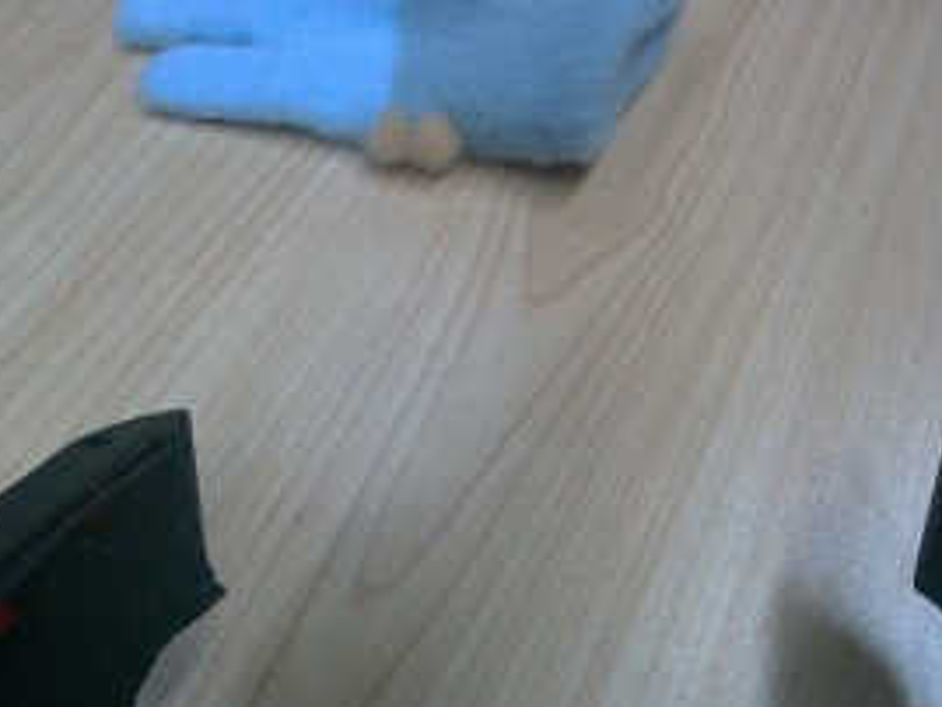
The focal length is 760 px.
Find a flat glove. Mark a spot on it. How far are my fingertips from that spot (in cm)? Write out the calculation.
Where the fingertips would meet: at (555, 471), depth: about 11.4 cm
Flat glove: at (449, 71), depth: about 14.8 cm
Forward = object depth - fingertip depth = 14.8 - 11.4 = 3.4 cm
Right of the fingertips: about -1.7 cm
Down from the fingertips: about -7.6 cm
Distance = sqrt(forward^2 + right^2 + down^2) = sqrt(3.4^2 + (-1.7)^2 + (-7.6)^2) = 8.5 cm
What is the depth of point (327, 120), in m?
0.155
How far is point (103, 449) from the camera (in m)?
0.078
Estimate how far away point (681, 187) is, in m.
0.149
